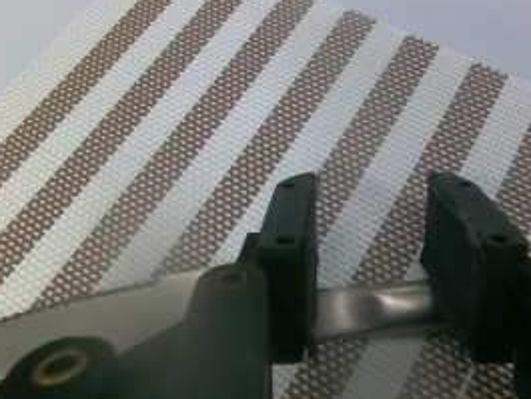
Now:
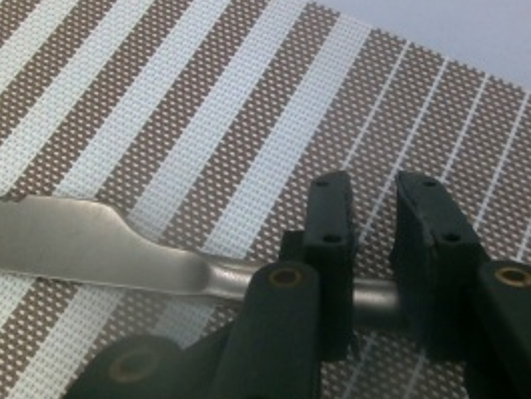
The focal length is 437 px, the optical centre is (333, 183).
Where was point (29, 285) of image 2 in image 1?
hidden
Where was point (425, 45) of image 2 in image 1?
out of view
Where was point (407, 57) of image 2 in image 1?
out of view
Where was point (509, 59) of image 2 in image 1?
out of view
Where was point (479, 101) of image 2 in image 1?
out of view
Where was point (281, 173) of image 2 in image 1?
hidden
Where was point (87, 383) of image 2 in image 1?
on the gripper
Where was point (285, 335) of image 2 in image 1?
on the gripper
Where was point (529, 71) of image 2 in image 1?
out of view
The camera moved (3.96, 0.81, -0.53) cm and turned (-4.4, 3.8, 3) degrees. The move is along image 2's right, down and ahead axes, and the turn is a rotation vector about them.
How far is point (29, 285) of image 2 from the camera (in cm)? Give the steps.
In image 1: hidden, so can't triangulate
Estimated depth ≈ 11.1 cm
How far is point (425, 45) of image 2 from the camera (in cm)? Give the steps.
In image 1: out of view, so can't triangulate
Estimated depth ≈ 13.2 cm
